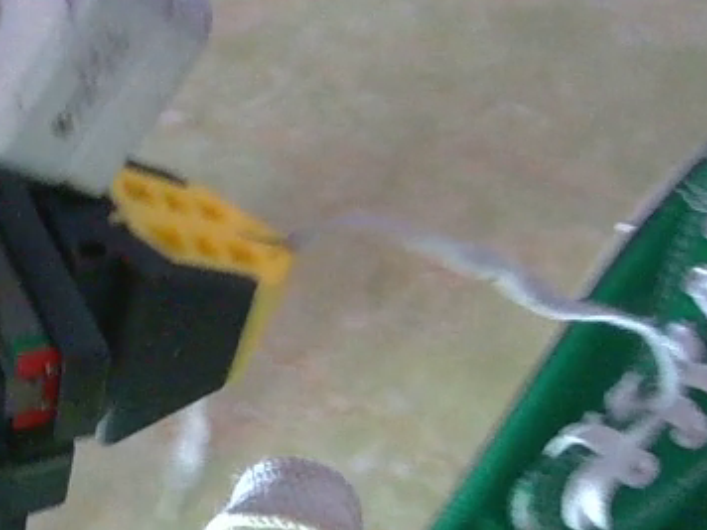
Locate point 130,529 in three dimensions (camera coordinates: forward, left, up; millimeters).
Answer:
(316, 92, -109)

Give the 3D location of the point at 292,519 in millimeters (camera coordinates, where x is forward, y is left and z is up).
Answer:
(86, 7, -28)

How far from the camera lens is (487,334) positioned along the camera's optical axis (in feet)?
0.900

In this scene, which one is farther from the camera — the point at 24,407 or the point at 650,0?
the point at 650,0

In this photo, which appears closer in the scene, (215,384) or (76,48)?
(76,48)

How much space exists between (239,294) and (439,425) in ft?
0.376

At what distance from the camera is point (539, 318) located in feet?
0.879

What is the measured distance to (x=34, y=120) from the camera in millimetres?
129

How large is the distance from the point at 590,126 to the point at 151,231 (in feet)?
0.559

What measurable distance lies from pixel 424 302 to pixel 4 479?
175 mm

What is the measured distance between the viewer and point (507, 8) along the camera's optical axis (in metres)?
0.312

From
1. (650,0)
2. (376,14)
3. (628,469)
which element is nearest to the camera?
(628,469)

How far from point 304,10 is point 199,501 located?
22.2cm

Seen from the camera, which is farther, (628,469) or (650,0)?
(650,0)

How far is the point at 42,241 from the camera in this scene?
155mm

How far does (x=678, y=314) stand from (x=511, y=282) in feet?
0.228

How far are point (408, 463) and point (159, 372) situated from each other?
118mm

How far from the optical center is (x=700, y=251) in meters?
0.220

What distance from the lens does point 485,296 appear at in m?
0.279

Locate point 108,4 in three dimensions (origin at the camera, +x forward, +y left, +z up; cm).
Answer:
(12.1, 3.8, 4.1)

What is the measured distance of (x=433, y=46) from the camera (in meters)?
0.322

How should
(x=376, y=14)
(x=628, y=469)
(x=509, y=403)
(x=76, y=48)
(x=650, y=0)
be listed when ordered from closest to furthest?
(x=76, y=48) → (x=628, y=469) → (x=509, y=403) → (x=650, y=0) → (x=376, y=14)

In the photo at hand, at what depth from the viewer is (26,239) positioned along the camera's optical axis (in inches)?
6.04
